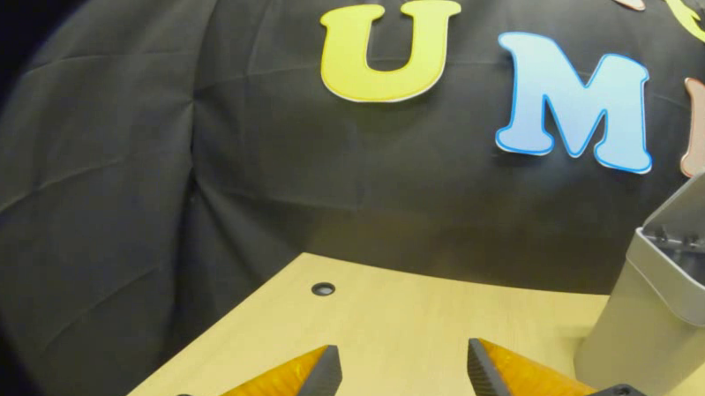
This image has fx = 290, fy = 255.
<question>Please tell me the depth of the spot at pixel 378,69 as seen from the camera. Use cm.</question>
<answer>About 59.9 cm from the camera.</answer>
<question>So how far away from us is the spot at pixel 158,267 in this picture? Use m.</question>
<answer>The camera is 0.761 m from the spot at pixel 158,267.</answer>
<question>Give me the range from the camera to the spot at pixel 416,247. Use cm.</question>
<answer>Depth: 63.3 cm.</answer>
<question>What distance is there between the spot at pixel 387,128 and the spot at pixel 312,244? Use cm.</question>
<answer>roughly 38.5 cm</answer>
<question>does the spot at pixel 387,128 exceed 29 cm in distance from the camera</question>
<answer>Yes.</answer>
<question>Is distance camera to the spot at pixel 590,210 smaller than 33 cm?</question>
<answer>No.</answer>
